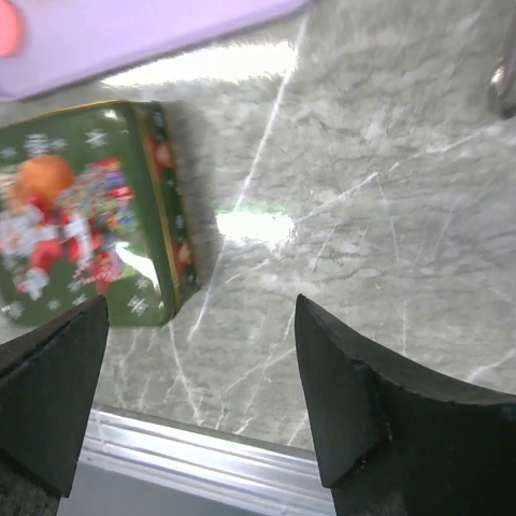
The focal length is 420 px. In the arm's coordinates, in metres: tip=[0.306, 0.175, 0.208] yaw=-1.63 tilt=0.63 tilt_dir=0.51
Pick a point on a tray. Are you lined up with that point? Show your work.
Tray: pixel (77, 40)
Going straight down, the gripper lands at: (303, 196)
Error right in the image ≈ -0.186 m
Error up in the image ≈ 0.114 m
Image right, in the arm's axes = (cos(yaw), sin(yaw)) = (cos(-1.63), sin(-1.63)) = (-0.059, -0.998)
Image up, in the arm's axes = (-sin(yaw), cos(yaw)) = (0.998, -0.059)
Move = error right × image right + error up × image up = -0.186 × (-0.059, -0.998) + 0.114 × (0.998, -0.059) = (0.125, 0.179) m
Goal = tip + move = (0.306, 0.175) + (0.125, 0.179) = (0.431, 0.354) m
Length of the move = √(0.125² + 0.179²) = 0.218 m
Lined up (within 0.02 m)? 0.218 ≥ 0.02, so no
